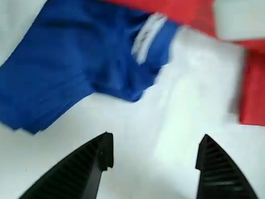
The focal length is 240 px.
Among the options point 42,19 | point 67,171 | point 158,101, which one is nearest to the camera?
point 67,171

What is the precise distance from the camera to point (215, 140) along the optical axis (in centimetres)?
22.8

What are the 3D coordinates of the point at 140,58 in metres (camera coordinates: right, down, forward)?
(0.006, -0.033, 0.192)

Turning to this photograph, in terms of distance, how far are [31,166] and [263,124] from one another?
225 mm

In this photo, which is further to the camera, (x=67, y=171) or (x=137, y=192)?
(x=137, y=192)

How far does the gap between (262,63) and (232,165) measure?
133 mm

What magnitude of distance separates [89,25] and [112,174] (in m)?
0.148

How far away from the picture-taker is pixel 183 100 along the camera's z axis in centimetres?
21.7

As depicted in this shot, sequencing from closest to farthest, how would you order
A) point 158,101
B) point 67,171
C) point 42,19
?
point 67,171 → point 42,19 → point 158,101

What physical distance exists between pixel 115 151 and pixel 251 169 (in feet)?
0.444

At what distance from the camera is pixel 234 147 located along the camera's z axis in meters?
0.229

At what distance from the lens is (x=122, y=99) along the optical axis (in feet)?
0.606

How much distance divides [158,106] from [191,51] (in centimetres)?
5.5

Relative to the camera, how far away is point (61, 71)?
0.609 ft

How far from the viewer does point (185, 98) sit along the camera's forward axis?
0.216 metres

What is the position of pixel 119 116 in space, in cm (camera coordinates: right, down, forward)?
(-1.2, 1.6, 22.2)

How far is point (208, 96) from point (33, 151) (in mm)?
178

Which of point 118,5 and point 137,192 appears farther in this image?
point 137,192

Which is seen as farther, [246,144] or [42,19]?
[246,144]

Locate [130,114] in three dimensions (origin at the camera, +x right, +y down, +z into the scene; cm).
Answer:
(-0.2, 1.5, 22.2)

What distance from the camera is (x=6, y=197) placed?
0.252m

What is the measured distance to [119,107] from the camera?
8.64 inches

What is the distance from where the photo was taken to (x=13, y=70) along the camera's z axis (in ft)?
0.624
